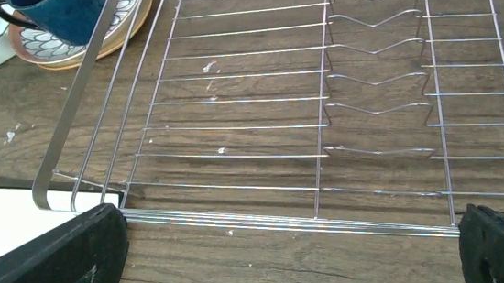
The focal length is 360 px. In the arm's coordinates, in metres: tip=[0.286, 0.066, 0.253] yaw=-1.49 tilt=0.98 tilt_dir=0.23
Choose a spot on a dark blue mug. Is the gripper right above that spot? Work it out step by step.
Dark blue mug: at (61, 2)
Going straight down, the gripper lands at: (353, 279)
Offset right in the picture ≈ -0.303 m
Offset up in the picture ≈ 0.282 m
Picture right, in the arm's axes = (cos(yaw), sin(yaw)) = (cos(-1.49), sin(-1.49)) = (0.081, -0.997)
Picture up, in the arm's axes = (-sin(yaw), cos(yaw)) = (0.997, 0.081)
Move = offset right × picture right + offset up × picture up = -0.303 × (0.081, -0.997) + 0.282 × (0.997, 0.081) = (0.257, 0.325) m
Goal = tip + move = (0.286, 0.066) + (0.257, 0.325) = (0.543, 0.391) m
Distance to move = √(0.257² + 0.325²) = 0.414 m
Lined up (within 0.02 m)? 0.414 ≥ 0.02, so no
